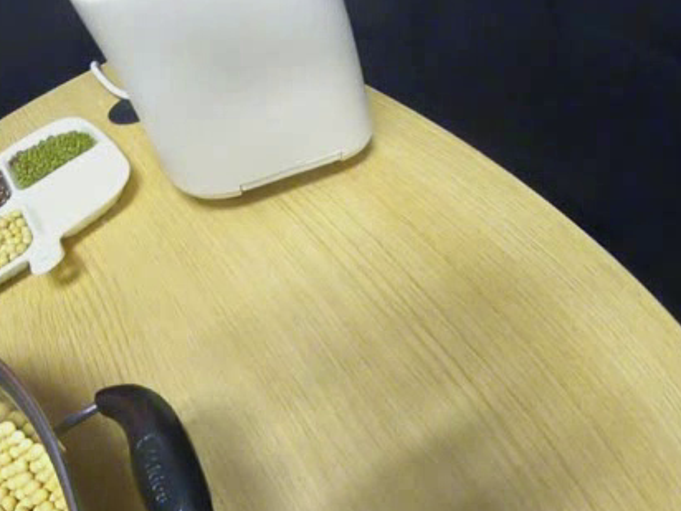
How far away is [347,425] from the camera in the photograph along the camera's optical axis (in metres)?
0.189

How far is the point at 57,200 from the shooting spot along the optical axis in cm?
29.7

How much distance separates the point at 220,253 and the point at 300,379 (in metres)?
0.091

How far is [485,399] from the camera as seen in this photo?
19.1cm

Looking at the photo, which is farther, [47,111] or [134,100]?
[47,111]

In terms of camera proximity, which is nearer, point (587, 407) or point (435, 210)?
point (587, 407)

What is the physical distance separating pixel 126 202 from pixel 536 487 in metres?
0.274

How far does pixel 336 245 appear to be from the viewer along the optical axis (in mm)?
254

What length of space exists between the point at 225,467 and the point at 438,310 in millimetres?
113

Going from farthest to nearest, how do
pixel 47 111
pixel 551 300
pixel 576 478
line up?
pixel 47 111, pixel 551 300, pixel 576 478

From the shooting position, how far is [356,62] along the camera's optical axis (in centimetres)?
24.9

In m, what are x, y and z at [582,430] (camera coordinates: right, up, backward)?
(0.097, -0.065, -0.178)

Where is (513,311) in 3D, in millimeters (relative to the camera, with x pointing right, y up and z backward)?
(74, -22, -218)

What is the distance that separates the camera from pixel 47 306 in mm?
253

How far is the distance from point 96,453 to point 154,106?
179 millimetres

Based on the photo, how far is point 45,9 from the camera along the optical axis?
18.31 inches

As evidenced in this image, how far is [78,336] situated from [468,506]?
199 millimetres

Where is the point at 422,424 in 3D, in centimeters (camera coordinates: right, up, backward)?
(3.3, -6.7, -18.7)

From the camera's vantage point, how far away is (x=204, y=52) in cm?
21.1

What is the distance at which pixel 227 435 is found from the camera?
190mm

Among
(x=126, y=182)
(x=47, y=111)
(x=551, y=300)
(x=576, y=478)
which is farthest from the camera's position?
(x=47, y=111)

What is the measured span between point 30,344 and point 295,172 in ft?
0.567
